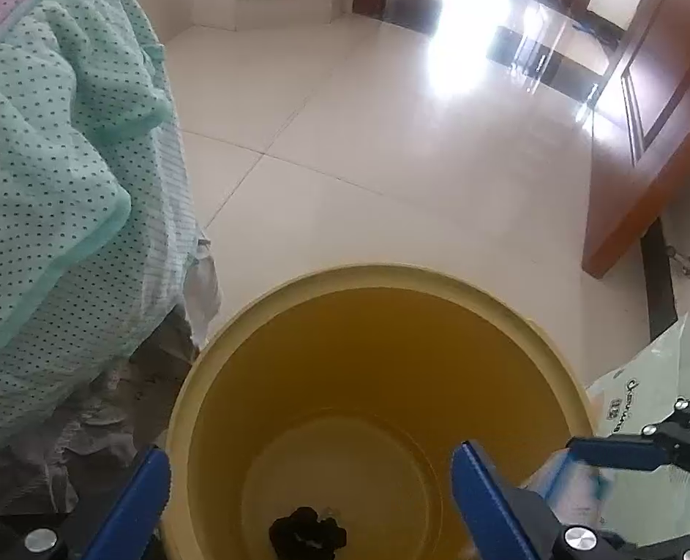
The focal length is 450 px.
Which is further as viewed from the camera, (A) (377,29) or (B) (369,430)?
(A) (377,29)

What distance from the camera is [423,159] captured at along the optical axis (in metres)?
0.844

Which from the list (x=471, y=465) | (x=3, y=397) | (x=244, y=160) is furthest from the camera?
(x=244, y=160)

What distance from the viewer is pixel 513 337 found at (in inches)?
12.61

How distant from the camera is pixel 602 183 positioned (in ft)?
2.763

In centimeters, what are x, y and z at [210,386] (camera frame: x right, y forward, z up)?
(-8.2, 26.2, -6.4)

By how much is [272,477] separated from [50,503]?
25.9 cm

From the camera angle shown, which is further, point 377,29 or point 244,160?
point 377,29

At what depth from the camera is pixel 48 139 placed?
125 millimetres

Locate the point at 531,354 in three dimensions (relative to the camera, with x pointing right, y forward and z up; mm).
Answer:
(141, 315, -52)

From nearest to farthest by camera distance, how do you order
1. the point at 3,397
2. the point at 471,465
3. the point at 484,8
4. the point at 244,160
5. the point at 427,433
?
the point at 471,465 < the point at 3,397 < the point at 427,433 < the point at 244,160 < the point at 484,8

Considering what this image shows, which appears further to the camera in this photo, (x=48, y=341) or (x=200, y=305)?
(x=200, y=305)

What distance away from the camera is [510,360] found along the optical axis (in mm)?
330

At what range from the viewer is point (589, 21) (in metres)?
1.937

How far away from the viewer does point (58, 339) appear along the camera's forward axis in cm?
18.5

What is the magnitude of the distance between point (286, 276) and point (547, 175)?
0.640 meters

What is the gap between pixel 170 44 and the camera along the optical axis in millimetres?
989

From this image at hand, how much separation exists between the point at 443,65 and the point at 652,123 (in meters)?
0.615

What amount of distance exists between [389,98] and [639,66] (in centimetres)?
63.4

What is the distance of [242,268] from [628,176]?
698 mm

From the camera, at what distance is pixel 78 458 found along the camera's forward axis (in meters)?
0.280

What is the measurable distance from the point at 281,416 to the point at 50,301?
0.335m

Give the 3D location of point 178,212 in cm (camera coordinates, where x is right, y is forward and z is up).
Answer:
(-11.8, 30.6, 5.1)
